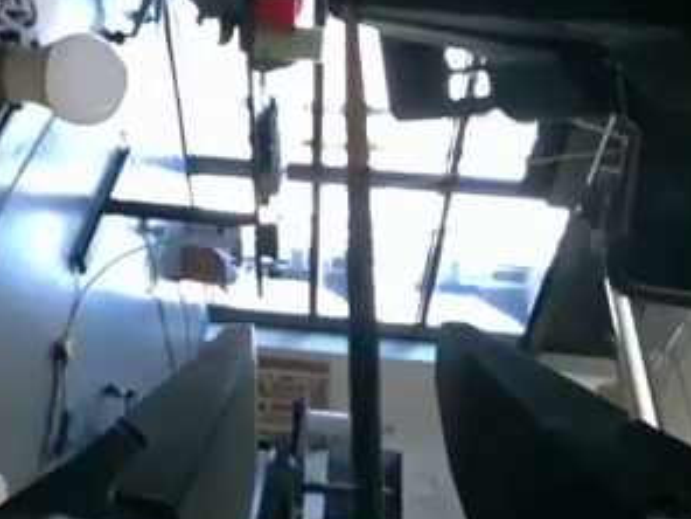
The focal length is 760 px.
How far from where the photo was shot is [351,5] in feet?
0.382

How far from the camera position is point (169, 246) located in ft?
14.615

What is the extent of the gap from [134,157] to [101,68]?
3.287 m

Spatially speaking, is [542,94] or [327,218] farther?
[327,218]

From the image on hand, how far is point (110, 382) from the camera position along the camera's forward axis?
3.630 m

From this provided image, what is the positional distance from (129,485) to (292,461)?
133.35 inches

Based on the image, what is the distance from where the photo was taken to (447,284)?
529.4 cm

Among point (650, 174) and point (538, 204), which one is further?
point (538, 204)

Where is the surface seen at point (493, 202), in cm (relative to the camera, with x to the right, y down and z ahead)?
(92.1, -36.7, 482.7)

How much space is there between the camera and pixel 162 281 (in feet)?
14.451

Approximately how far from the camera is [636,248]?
19.1cm

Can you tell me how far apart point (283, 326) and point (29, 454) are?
2.918 meters

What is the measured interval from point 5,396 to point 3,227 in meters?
0.599

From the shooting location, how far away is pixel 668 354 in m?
4.591

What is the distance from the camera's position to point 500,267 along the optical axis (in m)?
5.170

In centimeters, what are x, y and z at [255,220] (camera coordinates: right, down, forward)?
(-35.4, -15.3, 291.8)

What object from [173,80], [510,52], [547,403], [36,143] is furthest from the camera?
[173,80]

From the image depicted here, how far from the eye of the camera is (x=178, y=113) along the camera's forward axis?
4185mm

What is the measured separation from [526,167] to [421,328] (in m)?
1.632

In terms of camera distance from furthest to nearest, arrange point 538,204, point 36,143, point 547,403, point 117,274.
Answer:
point 538,204
point 117,274
point 36,143
point 547,403

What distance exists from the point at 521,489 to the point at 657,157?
131mm

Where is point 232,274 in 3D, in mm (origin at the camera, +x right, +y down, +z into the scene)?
(-717, 90, 4717)

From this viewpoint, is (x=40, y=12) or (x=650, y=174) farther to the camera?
(x=40, y=12)
